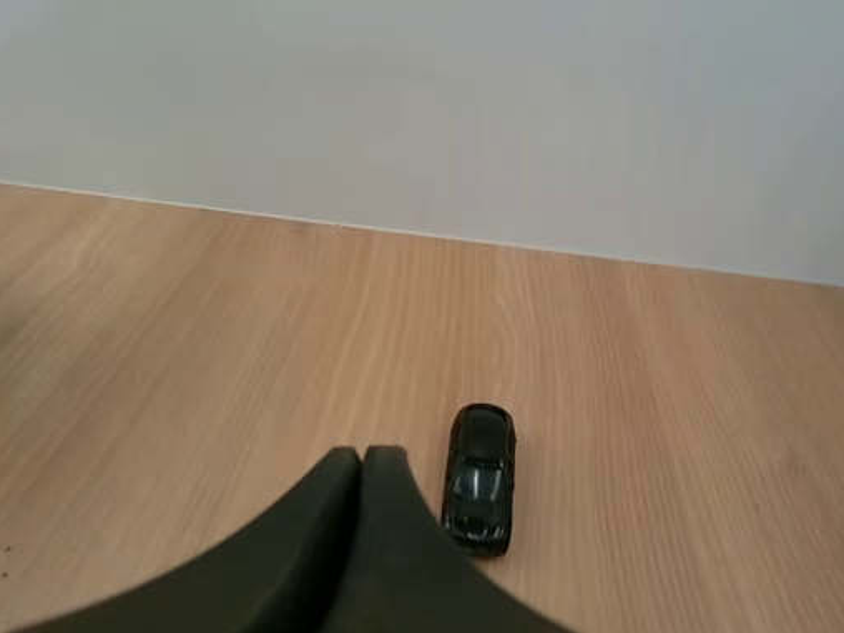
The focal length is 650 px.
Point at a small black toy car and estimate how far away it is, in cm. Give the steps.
Pixel: (480, 477)
Opposite edges: (446, 478), (514, 482)
Size in the image = sqrt((514 - 446)^2 + (482 - 478)^2) = 68 px
Actual size ≈ 2.7 cm
Depth = focal length * actual size / size in the image = 650 * 2.7 / 68 = 25.8 cm
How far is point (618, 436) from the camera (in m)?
0.30
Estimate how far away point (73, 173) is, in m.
0.43
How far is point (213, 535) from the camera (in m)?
0.24
